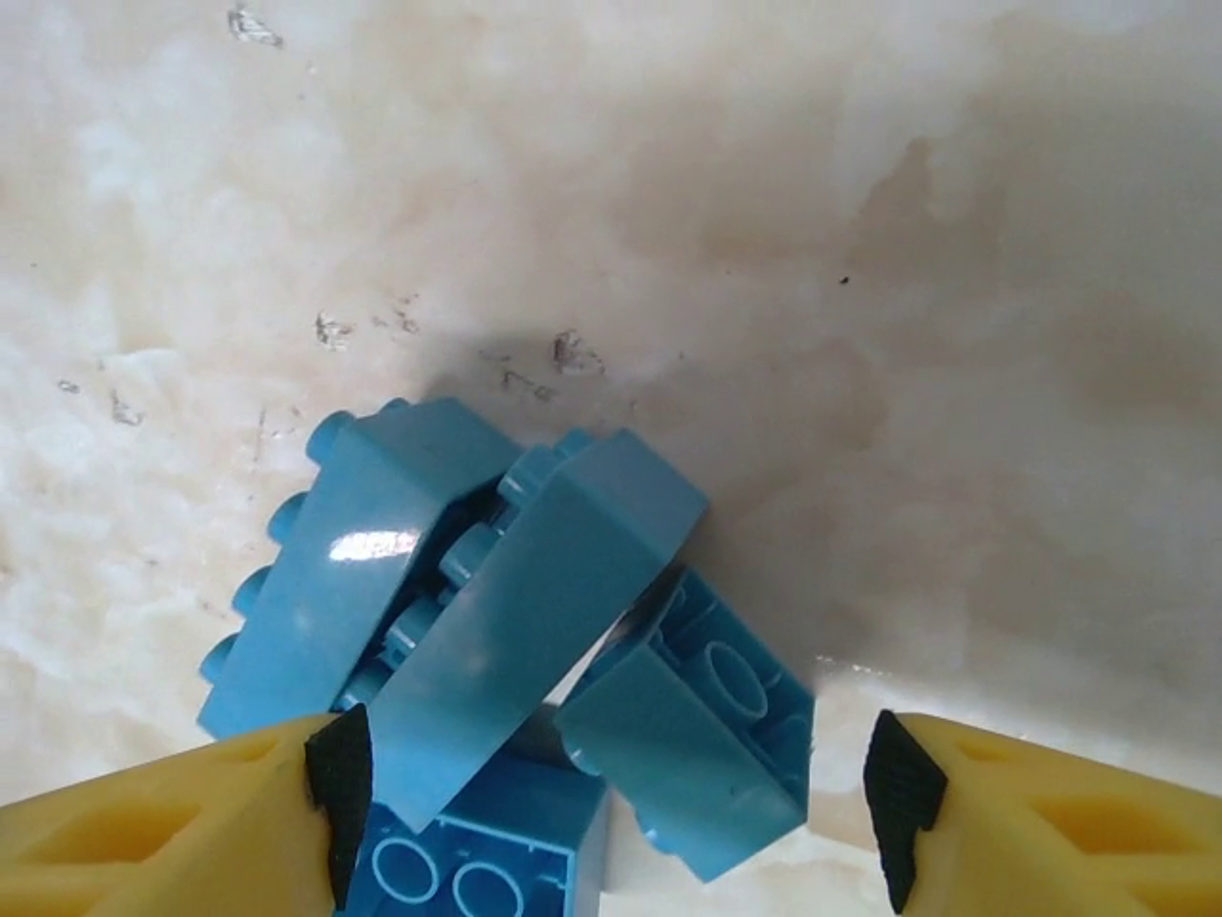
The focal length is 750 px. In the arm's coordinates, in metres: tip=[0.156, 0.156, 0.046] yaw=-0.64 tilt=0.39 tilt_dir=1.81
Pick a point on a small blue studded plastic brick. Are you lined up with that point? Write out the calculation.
Small blue studded plastic brick: at (684, 711)
Going straight down, the gripper lands at: (636, 713)
Gap right in the picture ≈ 0.007 m
Gap up in the picture ≈ 0.001 m
Picture right, in the arm's axes = (cos(yaw), sin(yaw)) = (cos(-0.64), sin(-0.64)) = (0.802, -0.597)
Picture up, in the arm's axes = (-sin(yaw), cos(yaw)) = (0.597, 0.802)
Move = gap right × picture right + gap up × picture up = 0.007 × (0.802, -0.597) + 0.001 × (0.597, 0.802) = (0.006, -0.003) m
New position = tip + move = (0.156, 0.156) + (0.006, -0.003) = (0.162, 0.153) m
Distance to move = √(0.006² + (-0.003)²) = 0.007 m
Lined up (within 0.02 m)? 0.007 < 0.02, so yes
